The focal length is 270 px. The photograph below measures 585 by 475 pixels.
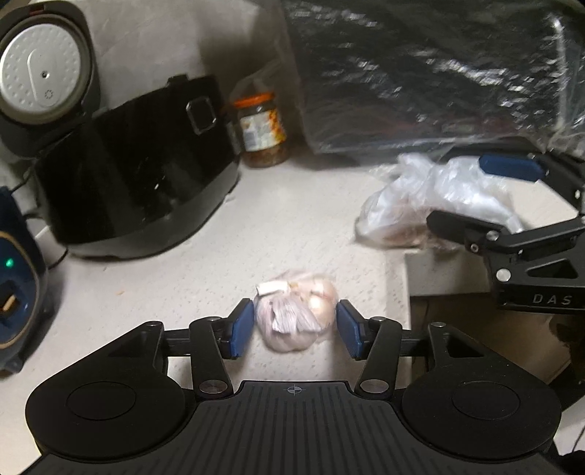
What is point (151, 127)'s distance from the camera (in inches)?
8.72

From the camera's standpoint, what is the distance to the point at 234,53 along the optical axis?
431 millimetres

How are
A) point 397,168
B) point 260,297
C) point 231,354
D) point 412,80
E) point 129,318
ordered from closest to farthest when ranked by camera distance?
point 231,354 → point 260,297 → point 129,318 → point 412,80 → point 397,168

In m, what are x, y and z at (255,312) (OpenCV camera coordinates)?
(-0.022, 0.040, 0.152)

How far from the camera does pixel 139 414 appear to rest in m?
0.045

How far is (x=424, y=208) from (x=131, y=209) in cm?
26.1

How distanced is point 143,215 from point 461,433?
287 millimetres

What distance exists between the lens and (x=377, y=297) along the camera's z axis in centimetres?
17.7

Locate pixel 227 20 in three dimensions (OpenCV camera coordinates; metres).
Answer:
(-0.139, -0.467, 0.423)

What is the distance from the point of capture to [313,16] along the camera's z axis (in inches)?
8.94

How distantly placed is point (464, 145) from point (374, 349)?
319mm

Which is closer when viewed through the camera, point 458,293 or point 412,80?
point 458,293

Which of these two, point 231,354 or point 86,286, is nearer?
point 231,354

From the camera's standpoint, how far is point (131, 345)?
77 mm

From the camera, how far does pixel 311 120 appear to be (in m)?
0.314

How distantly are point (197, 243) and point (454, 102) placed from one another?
13.23 inches

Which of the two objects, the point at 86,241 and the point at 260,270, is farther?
the point at 86,241

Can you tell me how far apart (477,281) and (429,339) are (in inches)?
6.34

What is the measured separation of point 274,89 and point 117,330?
1.418ft

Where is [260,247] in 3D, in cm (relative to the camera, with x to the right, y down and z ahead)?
(-3.1, 0.5, 25.4)

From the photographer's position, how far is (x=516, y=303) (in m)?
0.089

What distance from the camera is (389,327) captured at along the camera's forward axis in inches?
3.77

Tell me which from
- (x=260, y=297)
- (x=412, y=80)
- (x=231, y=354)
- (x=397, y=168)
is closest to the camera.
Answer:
(x=231, y=354)
